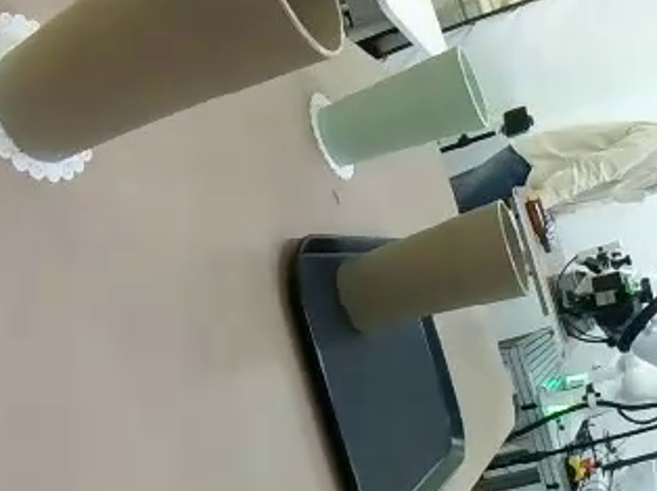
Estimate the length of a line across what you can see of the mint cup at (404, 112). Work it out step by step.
Physical span ≈ 7.5 cm
Opposite edges: (395, 75), (413, 148)
Span in the image = sqrt((413 - 395)^2 + (148 - 75)^2) = 75 px
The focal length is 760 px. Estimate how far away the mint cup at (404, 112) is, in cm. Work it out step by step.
Distance = focal length * physical span / span in the image = 760 * 7.5 / 75 = 76.0 cm
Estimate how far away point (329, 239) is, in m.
0.640
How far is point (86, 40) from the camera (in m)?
0.288
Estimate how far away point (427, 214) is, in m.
1.110
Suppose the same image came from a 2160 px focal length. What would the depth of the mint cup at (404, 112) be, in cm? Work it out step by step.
Distance = focal length * physical span / span in the image = 2160 * 7.5 / 75 = 216.0 cm
